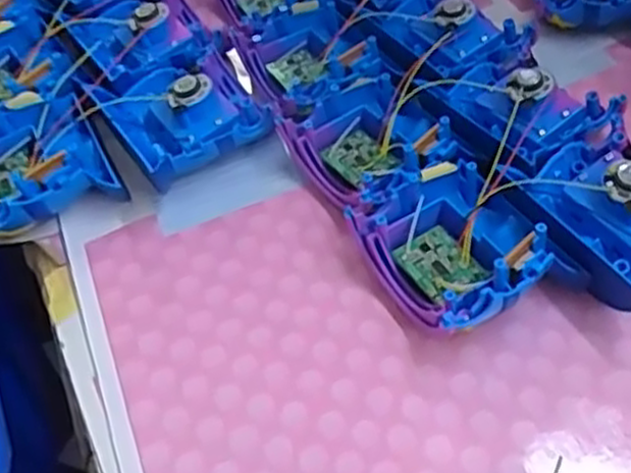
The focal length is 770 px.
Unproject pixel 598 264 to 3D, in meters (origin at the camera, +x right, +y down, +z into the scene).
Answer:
(0.129, 0.013, 0.345)

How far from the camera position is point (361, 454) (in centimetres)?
33.4

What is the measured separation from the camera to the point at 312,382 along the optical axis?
1.183ft

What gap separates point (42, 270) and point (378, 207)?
18.6cm

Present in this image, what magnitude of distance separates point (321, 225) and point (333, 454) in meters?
0.13

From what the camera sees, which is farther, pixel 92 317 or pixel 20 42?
pixel 20 42

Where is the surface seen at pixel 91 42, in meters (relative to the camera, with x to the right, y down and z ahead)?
(-0.138, -0.122, 0.486)

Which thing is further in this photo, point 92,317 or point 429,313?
point 92,317

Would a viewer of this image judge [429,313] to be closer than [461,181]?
Yes

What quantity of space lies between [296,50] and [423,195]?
15.9 centimetres

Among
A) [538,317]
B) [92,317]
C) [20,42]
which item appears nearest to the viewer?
[538,317]

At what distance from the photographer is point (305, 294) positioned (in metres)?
0.39

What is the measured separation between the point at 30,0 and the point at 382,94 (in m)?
0.25

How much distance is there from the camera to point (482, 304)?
0.34 metres

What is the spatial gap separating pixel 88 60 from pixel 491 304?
0.29 m

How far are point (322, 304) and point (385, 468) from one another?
9.0 centimetres

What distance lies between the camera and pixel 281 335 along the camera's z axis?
380 mm

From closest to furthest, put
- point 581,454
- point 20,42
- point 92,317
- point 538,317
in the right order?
point 581,454
point 538,317
point 92,317
point 20,42

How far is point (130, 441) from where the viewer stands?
0.36 meters

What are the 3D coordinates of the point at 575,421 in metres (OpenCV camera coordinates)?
(0.111, 0.078, 0.329)

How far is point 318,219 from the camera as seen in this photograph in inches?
16.79

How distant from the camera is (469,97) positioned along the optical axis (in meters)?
0.44

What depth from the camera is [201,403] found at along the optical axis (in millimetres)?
362
